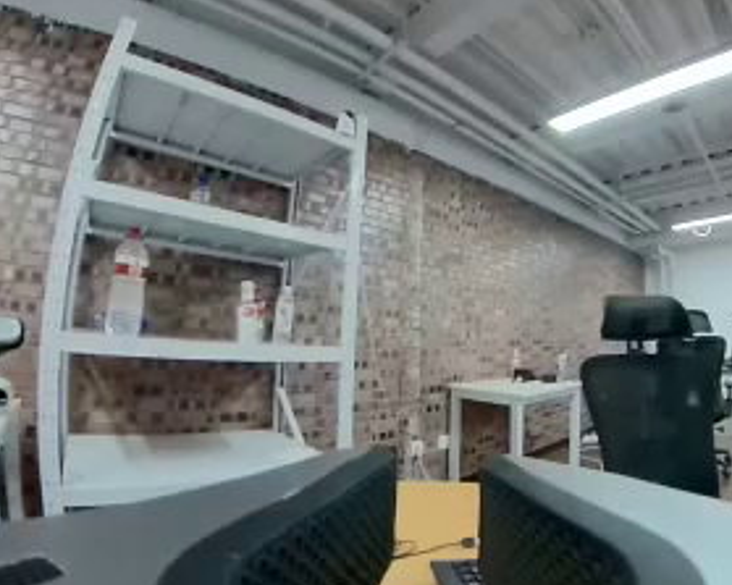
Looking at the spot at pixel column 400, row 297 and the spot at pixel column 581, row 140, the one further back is the spot at pixel column 581, row 140.
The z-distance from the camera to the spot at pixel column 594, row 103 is 5.4 ft.
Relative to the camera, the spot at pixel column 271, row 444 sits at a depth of 5.2 ft.
